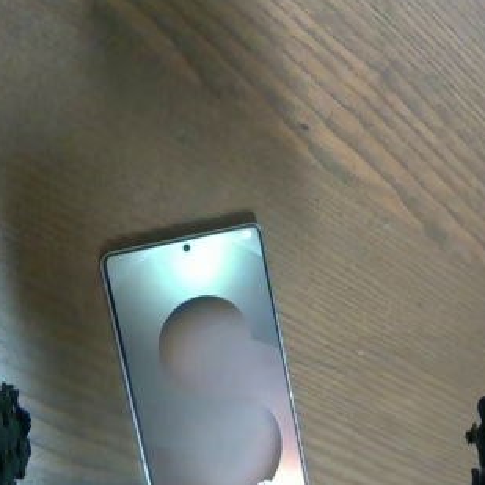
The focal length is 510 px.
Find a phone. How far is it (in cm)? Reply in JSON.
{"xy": [189, 288], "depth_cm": 23.5}
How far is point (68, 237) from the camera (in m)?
0.221
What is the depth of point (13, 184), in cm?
21.1
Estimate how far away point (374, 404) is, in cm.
29.5
